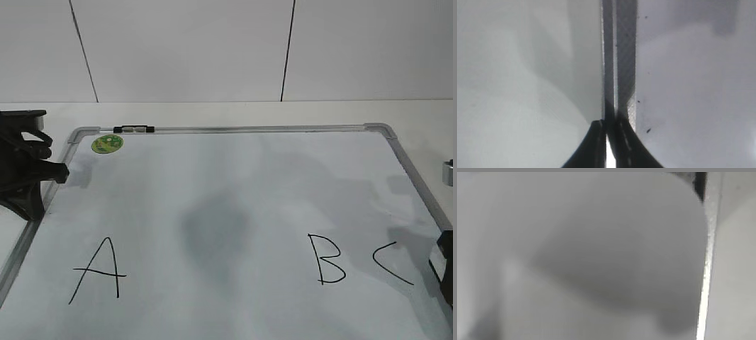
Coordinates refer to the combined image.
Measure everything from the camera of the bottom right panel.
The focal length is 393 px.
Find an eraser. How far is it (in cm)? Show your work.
Location: (575, 321)
Opposite edges: (458, 332), (695, 332)
Apparent size = 695 − 458 = 237 px
Actual size ≈ 5.7 cm
Depth = focal length × actual size / apparent size = 393 × 5.7 / 237 = 9.5 cm
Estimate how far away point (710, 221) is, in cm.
13.6
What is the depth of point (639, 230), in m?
0.086
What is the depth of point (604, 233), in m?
0.086
